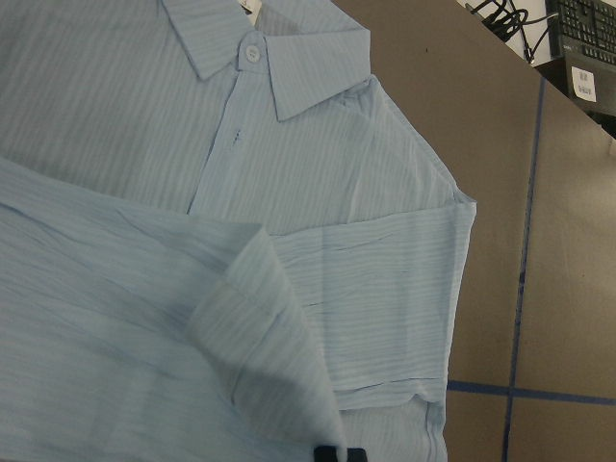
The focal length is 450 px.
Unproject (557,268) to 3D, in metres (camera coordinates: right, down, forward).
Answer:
(0.320, 0.044, 0.574)

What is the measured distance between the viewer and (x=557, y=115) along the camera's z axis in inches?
23.52

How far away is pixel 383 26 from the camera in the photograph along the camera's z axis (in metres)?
0.42

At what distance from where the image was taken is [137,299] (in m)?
0.27

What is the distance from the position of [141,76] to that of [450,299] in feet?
1.12

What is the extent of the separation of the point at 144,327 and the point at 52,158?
113mm

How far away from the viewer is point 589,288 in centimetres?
61.9

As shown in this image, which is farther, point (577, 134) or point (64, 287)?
point (577, 134)

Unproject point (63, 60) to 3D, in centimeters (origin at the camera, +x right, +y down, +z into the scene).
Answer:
(-14.4, -10.2, 26.2)

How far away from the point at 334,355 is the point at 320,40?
0.26 m

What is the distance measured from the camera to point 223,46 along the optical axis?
323 millimetres

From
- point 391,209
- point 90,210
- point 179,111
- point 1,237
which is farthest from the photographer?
point 391,209

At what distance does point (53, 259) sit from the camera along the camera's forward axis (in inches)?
9.89

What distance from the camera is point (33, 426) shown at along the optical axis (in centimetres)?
24.0

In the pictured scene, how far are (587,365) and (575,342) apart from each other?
0.151 ft

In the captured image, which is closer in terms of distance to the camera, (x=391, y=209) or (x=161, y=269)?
(x=161, y=269)

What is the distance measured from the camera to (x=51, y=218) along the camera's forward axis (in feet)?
0.83

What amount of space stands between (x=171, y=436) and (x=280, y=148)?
0.21 m

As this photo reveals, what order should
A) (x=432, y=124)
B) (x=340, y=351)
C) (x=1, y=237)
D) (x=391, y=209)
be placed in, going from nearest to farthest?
(x=1, y=237)
(x=340, y=351)
(x=391, y=209)
(x=432, y=124)

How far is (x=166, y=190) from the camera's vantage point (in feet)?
0.96

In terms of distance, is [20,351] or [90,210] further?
[90,210]

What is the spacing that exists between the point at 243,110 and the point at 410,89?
0.19 metres

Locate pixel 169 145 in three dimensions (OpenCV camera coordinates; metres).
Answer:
(-0.092, -0.058, 0.296)
